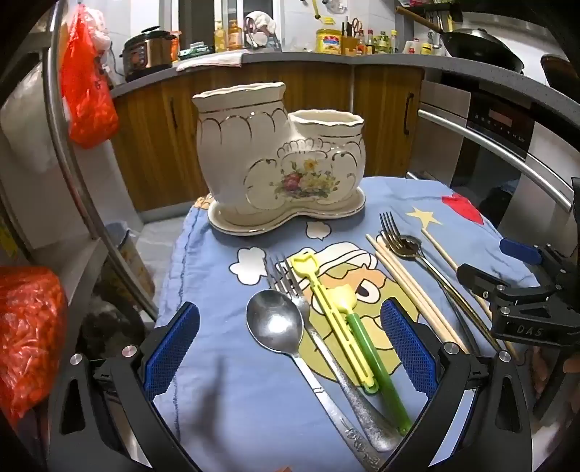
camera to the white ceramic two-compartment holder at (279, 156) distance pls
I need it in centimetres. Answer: Maybe 18.1 centimetres.
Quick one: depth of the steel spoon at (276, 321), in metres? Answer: The steel spoon at (276, 321) sits about 0.158 metres away.
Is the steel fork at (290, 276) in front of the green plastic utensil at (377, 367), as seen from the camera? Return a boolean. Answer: False
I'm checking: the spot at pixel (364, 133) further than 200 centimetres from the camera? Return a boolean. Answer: False
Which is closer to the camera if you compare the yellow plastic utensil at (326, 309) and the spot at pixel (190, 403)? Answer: The spot at pixel (190, 403) is closer to the camera.
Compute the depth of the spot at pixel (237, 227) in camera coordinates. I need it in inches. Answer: About 8.8 inches.
